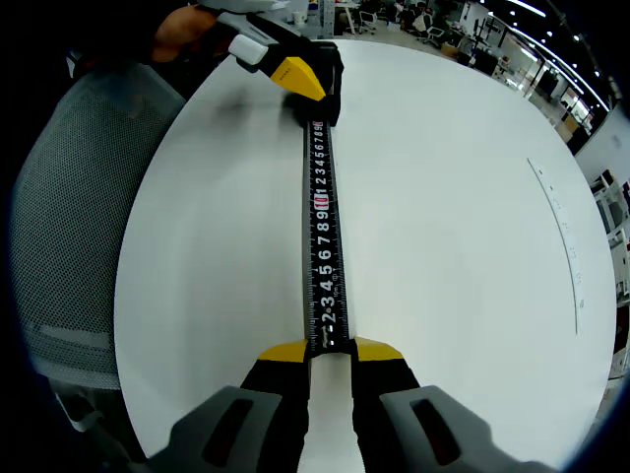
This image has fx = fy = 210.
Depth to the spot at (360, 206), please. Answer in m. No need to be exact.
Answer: 0.16 m
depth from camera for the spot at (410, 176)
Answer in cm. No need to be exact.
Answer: 17 cm
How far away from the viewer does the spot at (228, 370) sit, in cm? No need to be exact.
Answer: 12 cm
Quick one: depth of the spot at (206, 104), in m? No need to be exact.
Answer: 0.23 m
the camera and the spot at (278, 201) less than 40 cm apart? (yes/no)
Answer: yes
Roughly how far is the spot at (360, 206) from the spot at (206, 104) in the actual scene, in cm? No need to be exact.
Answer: 28 cm
